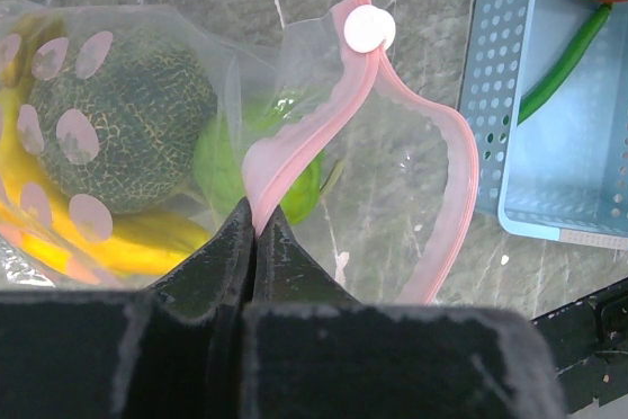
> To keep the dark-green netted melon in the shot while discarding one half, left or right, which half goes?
right
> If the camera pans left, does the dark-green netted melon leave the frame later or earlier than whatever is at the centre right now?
later
